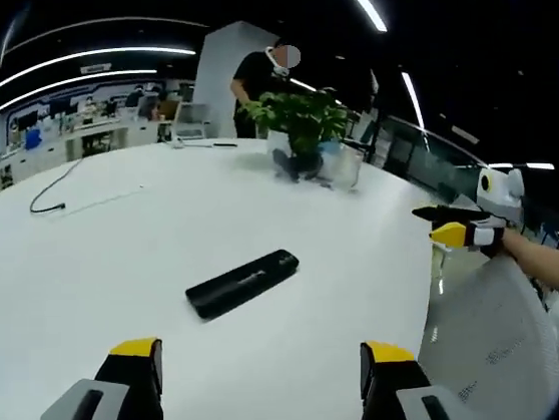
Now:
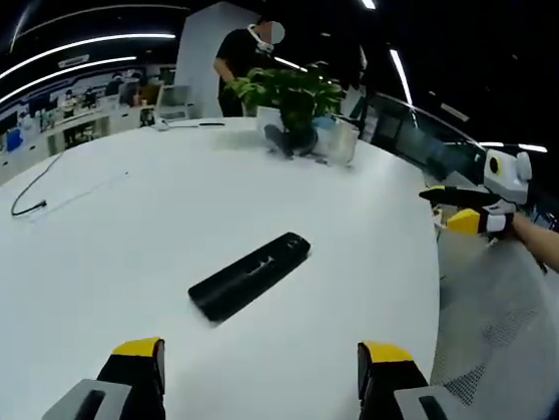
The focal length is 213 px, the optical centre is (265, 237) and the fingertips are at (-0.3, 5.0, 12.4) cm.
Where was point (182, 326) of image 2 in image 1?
[178, 321]
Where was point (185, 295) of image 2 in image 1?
[183, 295]
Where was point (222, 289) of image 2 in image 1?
[216, 293]
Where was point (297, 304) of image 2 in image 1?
[281, 311]
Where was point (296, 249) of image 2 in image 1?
[285, 264]
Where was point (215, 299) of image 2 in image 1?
[209, 301]
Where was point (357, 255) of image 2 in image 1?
[345, 272]
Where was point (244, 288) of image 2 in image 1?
[236, 293]
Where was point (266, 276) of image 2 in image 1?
[256, 285]
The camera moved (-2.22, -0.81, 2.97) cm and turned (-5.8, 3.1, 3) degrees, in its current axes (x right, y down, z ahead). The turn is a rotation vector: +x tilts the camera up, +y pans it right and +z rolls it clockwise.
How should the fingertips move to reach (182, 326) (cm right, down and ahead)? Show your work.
In image 1: (178, 321)
Lens distortion: large, but it mostly cancels out here
Corrected for the turn = (178, 321) rotated by (5.8, -3.1, -3) degrees = (172, 303)
Disparity in y = 303 - 326 = -23 px
Pixels from centre = 303 - 237 = 66 px
Depth = (focal length · move down - pixels from centre · move ahead) / disparity = (213 · (-0.81) - 66 · 2.97) / (-23) = (-172.53 - 196.02) / (-23) = -368.55 / (-23) = 16.0 cm
Right of the camera ≈ -7.0 cm
Down from the camera ≈ 7.6 cm
Offset = (right, down, depth) - fingertips = (-7.0, 7.6, 16.0) - (-0.3, 5.0, 12.4) = (-6.7, 2.6, 3.6) cm
Is that point where the fingertips would close? no
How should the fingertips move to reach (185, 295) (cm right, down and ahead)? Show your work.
In image 1: (183, 295)
Lens distortion: too large to triangulate
Depth by eye ≈ 19.0 cm
Right of the camera ≈ -7.7 cm
Down from the camera ≈ 5.6 cm
Offset = (right, down, depth) - fingertips = (-7.7, 5.6, 19.0) - (-0.3, 5.0, 12.4) = (-7.4, 0.6, 6.6) cm
Is that point where the fingertips would close? no
